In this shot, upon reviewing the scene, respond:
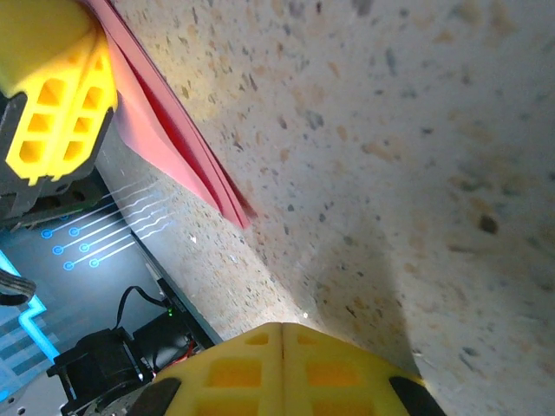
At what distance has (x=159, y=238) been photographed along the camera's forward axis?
0.308 m

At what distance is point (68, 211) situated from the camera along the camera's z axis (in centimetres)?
16.8

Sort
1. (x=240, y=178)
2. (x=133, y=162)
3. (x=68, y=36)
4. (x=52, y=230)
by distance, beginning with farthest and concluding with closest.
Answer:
1. (x=52, y=230)
2. (x=133, y=162)
3. (x=68, y=36)
4. (x=240, y=178)

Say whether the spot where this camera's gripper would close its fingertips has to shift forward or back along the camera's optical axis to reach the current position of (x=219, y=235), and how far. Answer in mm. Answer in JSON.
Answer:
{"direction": "forward", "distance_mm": 35}

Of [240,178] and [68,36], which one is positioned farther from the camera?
[68,36]

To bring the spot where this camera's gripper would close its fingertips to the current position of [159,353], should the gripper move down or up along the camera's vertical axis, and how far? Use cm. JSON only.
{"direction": "down", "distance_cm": 13.6}

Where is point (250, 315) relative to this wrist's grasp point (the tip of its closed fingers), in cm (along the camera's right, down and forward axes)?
(-1.4, 1.2, 5.9)

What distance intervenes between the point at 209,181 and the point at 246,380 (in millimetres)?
55

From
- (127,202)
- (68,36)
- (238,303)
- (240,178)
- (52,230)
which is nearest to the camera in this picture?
(240,178)

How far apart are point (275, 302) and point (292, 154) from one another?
2.56 inches

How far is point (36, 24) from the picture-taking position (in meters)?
0.108

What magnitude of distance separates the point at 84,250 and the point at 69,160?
0.600 meters

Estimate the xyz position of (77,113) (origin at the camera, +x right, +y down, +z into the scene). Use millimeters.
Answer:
(-78, -38, 130)

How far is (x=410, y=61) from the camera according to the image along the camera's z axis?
34 mm

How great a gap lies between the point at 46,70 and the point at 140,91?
29 millimetres

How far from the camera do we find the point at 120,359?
0.380 metres

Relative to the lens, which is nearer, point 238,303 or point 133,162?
point 238,303

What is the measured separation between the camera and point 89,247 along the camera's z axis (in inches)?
26.01

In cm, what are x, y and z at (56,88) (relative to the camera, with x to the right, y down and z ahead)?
(-7.7, -4.3, 11.7)

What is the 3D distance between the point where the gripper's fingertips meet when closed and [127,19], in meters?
0.100

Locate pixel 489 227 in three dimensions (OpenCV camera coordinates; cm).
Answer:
(2.3, 0.2, 3.6)

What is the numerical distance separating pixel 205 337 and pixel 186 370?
14.61 inches

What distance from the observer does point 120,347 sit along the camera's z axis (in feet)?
1.284

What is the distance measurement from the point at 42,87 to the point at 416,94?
0.124 metres

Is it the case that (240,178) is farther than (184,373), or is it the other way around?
(240,178)

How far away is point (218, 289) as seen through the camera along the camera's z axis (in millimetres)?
188

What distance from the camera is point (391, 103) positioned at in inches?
1.53
